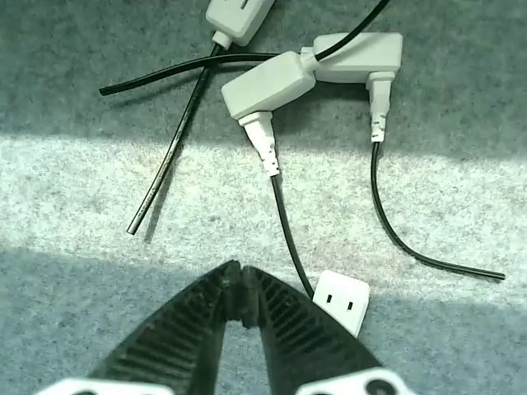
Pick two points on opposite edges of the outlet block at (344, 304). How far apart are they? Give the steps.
True size ≈ 3.2 cm
Edge pixels: (314, 294), (365, 311)
Size in the image = √((365 - 314)² + (311 - 294)²) = 54 px
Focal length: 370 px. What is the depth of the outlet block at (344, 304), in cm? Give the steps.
Depth = focal length × true size / size in the image = 370 × 3.2 / 54 = 21.9 cm
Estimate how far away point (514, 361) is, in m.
0.223
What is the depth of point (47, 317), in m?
0.255
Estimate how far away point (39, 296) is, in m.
0.256
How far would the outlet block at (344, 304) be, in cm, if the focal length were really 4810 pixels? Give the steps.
Depth = focal length × true size / size in the image = 4810 × 3.2 / 54 = 285.0 cm
